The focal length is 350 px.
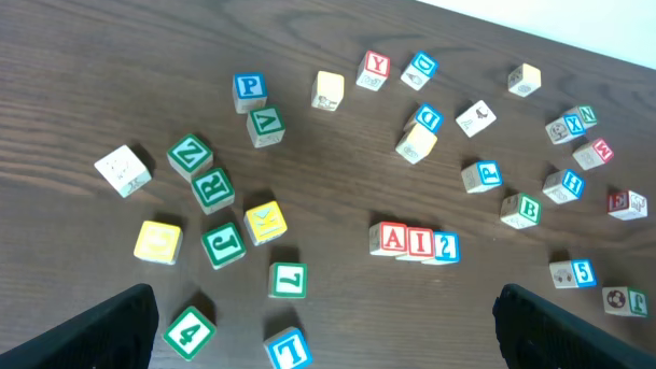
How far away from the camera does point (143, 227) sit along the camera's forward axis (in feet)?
0.945

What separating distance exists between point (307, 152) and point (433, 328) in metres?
0.229

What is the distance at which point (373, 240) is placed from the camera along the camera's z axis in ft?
1.194

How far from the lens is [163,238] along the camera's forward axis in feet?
0.950

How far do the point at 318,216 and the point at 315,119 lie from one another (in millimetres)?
113

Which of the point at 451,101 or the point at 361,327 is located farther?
the point at 451,101

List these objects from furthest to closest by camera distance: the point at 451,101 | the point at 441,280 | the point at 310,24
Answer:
the point at 451,101
the point at 310,24
the point at 441,280

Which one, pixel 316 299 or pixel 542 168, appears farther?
pixel 542 168

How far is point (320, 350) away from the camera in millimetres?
327

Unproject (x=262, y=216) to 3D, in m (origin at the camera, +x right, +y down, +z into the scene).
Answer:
(-0.060, 0.029, 0.319)

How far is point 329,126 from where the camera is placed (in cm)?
40.4

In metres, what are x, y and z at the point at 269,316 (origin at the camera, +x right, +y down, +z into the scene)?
(-0.054, 0.122, 0.323)

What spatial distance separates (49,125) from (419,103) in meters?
0.403

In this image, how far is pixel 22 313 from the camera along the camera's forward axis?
0.888 feet

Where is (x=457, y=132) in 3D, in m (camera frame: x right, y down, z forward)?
(0.167, -0.067, 0.456)

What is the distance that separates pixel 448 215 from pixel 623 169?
0.330m

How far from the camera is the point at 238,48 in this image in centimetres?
39.9

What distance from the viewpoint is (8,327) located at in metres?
0.266

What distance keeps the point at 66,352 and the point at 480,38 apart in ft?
1.953

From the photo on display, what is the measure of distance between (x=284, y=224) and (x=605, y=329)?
416 mm

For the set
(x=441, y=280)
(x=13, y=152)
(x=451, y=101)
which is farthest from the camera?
(x=451, y=101)

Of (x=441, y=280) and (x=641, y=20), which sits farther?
(x=641, y=20)

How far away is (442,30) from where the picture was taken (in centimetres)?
50.6
